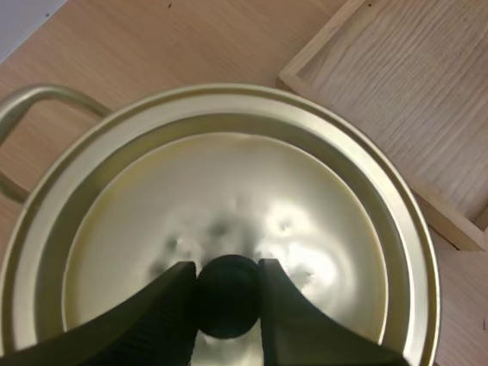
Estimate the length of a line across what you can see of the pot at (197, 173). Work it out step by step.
True span: about 16.3 cm
Opposite edges: (22, 208), (434, 256)
Span in pixels = sqrt((434 - 22)^2 + (256 - 208)^2) = 415 px
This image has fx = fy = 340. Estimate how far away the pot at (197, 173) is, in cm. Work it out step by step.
Distance = focal length * true span / span in pixels = 340 * 16.3 / 415 = 13.4 cm
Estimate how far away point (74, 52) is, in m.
0.217
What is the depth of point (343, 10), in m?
0.204
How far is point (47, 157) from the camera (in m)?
0.207
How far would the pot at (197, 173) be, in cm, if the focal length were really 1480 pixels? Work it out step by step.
Distance = focal length * true span / span in pixels = 1480 * 16.3 / 415 = 58.1 cm
